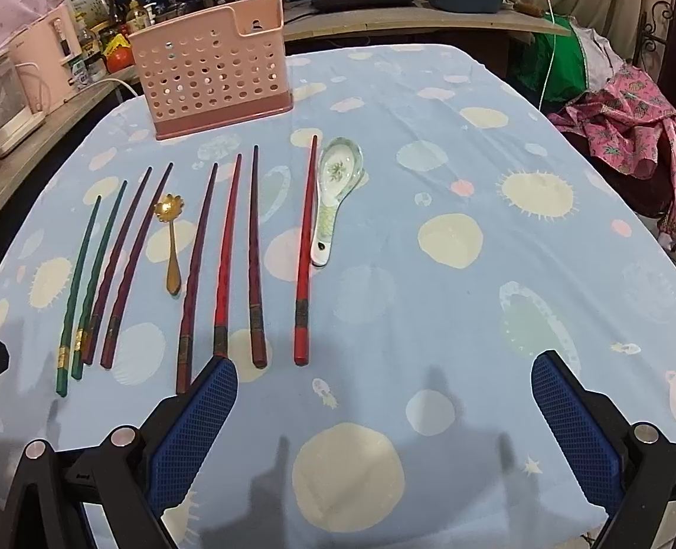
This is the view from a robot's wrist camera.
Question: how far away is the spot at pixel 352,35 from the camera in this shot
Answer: The spot at pixel 352,35 sits about 67.4 centimeters away.

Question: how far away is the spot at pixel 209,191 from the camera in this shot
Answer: The spot at pixel 209,191 sits about 31.2 centimeters away.

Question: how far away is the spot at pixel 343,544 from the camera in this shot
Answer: The spot at pixel 343,544 sits about 13.1 centimeters away.

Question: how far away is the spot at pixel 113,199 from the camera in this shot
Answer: The spot at pixel 113,199 sits about 33.9 centimeters away.

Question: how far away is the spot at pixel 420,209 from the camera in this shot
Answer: The spot at pixel 420,209 sits about 26.1 centimeters away.

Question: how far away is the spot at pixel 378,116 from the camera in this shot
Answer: The spot at pixel 378,116 sits about 36.5 centimeters away.

